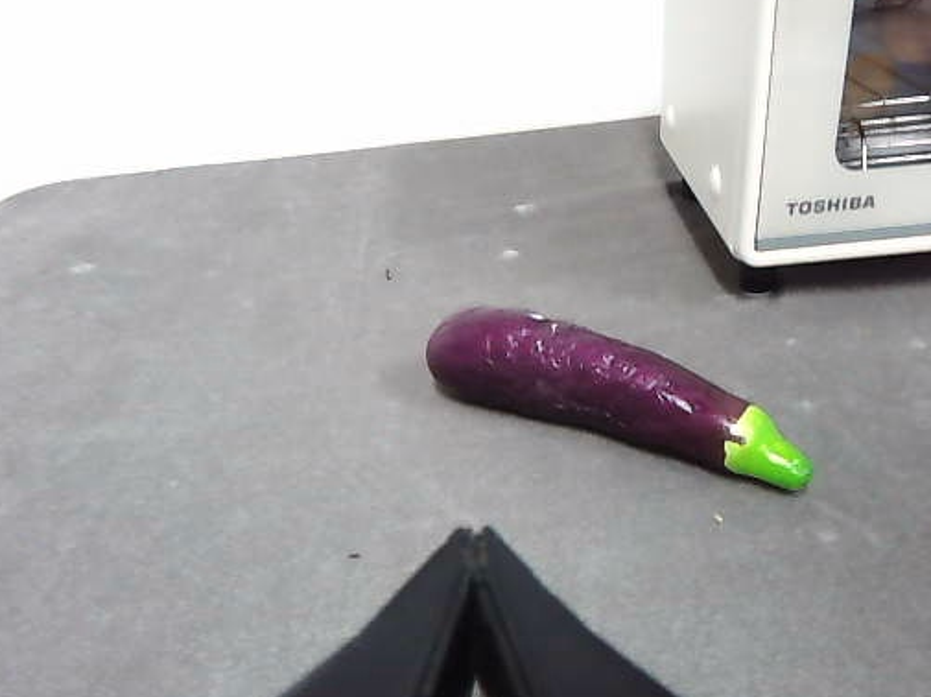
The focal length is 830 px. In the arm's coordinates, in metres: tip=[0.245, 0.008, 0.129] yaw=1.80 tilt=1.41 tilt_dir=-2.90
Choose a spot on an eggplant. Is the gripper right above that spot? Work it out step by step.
Eggplant: pixel (535, 366)
Going straight down, the gripper lands: below the picture
Offset right in the picture ≈ 0.018 m
Offset up in the picture ≈ 0.215 m
Picture right, in the arm's axes = (cos(yaw), sin(yaw)) = (cos(1.80), sin(1.80)) = (-0.227, 0.974)
Picture up, in the arm's axes = (-sin(yaw), cos(yaw)) = (-0.974, -0.227)
Move = offset right × picture right + offset up × picture up = 0.018 × (-0.227, 0.974) + 0.215 × (-0.974, -0.227) = (-0.213, -0.031) m
New position = tip + move = (0.245, 0.008) + (-0.213, -0.031) = (0.032, -0.023) m
Length of the move = √((-0.213)² + (-0.031)²) = 0.215 m
Lined up (within 0.02 m)? 0.215 ≥ 0.02, so no
